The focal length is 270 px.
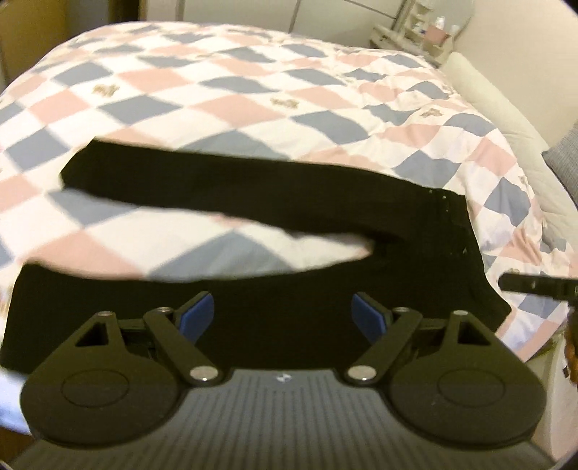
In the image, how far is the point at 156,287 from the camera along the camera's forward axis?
0.30 meters

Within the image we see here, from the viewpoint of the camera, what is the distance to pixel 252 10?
4.845 feet

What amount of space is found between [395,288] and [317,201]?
18.8cm

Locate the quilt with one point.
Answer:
[253, 94]

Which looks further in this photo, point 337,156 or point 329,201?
point 337,156

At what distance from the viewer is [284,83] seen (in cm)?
69.7

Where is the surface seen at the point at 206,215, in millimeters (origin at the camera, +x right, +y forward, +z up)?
(-114, 385, 23)

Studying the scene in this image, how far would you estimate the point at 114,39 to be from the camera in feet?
2.31

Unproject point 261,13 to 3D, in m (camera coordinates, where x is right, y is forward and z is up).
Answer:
(-0.171, 1.504, 1.602)

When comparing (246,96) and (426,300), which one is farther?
(246,96)

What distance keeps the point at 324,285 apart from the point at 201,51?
33.53 inches

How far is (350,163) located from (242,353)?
1.459 ft

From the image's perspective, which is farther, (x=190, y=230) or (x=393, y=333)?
(x=190, y=230)

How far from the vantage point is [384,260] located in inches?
15.50

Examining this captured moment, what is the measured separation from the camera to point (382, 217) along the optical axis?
1.483ft

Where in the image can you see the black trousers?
(274, 202)

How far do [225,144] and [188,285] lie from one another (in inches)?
11.88

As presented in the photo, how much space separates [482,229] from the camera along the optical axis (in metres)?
0.49

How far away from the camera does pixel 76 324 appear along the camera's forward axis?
23.5 cm

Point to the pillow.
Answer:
(563, 162)
